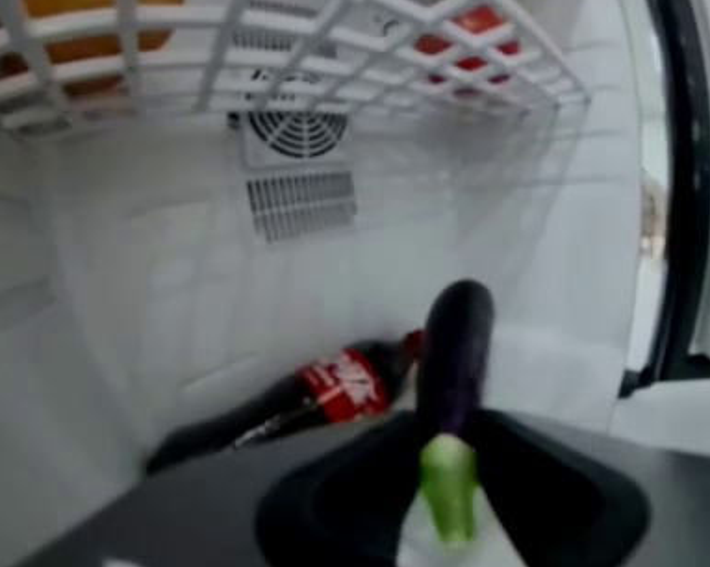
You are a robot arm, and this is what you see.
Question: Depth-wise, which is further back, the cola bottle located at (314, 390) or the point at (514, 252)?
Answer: The point at (514, 252)

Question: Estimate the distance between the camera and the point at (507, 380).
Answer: About 22.3 centimetres

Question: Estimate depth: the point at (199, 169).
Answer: About 18.0 centimetres

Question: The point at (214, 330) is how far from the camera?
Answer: About 19.8 centimetres

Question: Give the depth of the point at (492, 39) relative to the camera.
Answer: About 9.3 centimetres

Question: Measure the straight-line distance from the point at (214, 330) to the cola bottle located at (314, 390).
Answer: About 8.1 centimetres

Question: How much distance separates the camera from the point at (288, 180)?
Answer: About 21.4 centimetres

